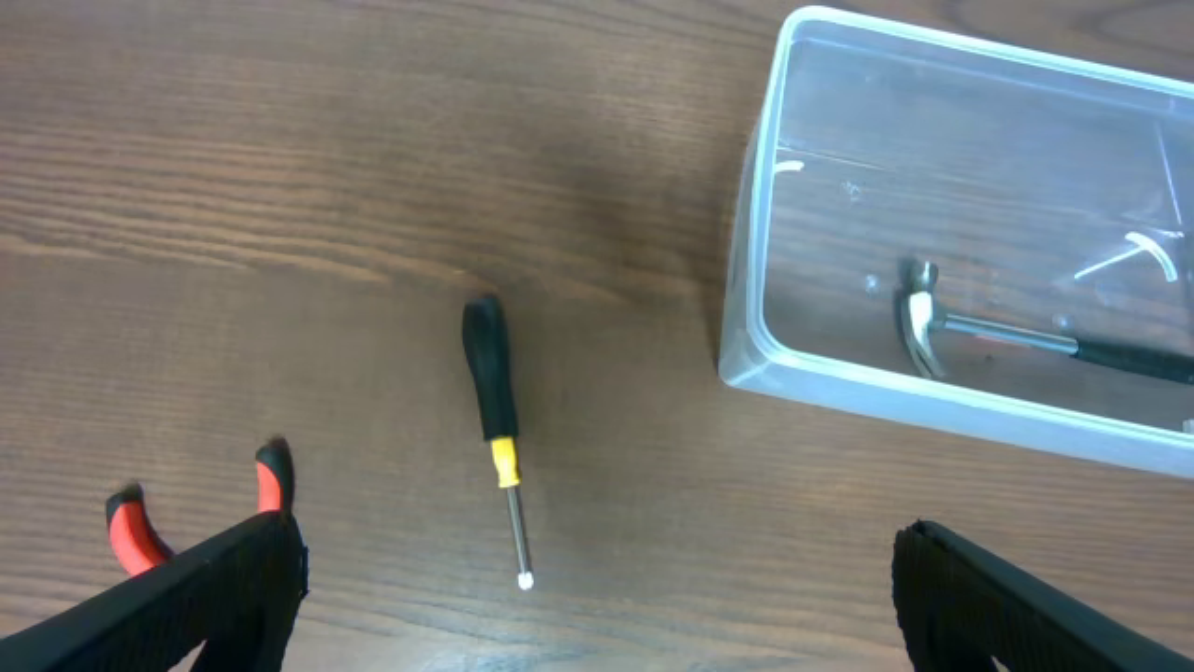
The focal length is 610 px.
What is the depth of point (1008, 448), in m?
0.337
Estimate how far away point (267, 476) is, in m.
0.297
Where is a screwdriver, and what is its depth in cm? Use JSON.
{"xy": [487, 342], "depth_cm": 32.2}
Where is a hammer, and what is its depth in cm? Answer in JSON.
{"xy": [926, 318], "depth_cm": 34.7}
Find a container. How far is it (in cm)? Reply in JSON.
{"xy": [972, 155], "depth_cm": 37.3}
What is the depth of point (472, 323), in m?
0.326
